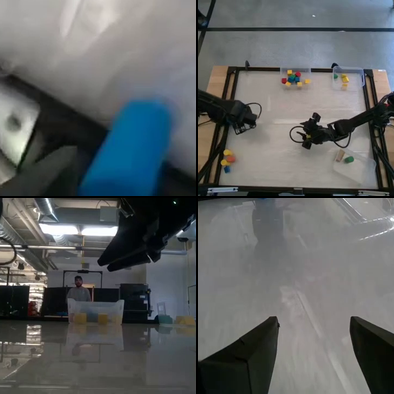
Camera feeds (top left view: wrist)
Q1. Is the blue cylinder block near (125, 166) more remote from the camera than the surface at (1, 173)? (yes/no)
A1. No.

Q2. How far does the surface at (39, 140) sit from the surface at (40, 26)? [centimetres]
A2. roughly 5.8 cm

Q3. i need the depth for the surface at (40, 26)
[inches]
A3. About 7.5 in from the camera.

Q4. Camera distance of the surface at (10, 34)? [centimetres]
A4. Maybe 20.0 cm.

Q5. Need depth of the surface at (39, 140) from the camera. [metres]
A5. Its depth is about 0.200 m.

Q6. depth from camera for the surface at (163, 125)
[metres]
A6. Somewhere near 0.183 m.

